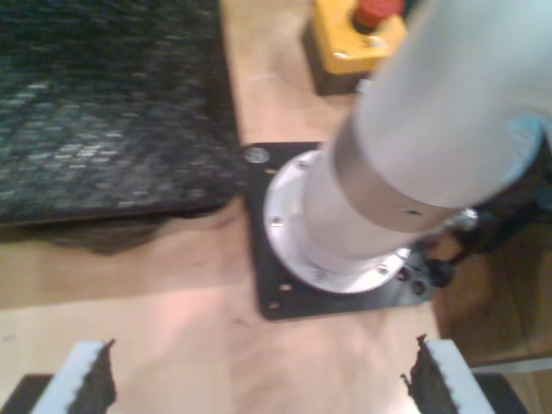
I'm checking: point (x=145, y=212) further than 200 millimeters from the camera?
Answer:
Yes
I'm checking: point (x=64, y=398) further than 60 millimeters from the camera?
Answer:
Yes
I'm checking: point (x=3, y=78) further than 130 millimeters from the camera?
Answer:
Yes
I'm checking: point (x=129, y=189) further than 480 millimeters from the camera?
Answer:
No
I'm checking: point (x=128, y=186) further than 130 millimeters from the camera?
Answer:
Yes
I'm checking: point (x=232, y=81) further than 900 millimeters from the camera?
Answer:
No
